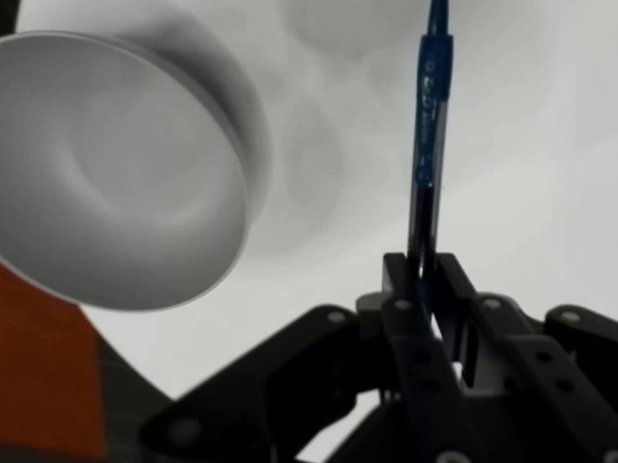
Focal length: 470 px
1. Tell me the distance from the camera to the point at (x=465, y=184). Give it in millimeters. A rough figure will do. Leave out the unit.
317
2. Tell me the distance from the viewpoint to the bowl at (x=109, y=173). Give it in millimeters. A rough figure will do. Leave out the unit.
335
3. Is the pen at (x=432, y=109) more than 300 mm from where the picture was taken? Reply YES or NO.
NO
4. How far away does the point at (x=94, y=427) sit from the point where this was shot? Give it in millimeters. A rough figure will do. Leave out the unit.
1921
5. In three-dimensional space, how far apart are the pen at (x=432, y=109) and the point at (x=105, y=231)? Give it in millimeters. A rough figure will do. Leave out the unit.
266
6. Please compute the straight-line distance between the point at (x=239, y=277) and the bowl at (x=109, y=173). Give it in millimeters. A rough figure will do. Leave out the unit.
121
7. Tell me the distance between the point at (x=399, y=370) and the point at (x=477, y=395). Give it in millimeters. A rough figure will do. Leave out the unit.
18
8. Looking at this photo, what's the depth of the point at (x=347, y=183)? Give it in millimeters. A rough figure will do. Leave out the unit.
326
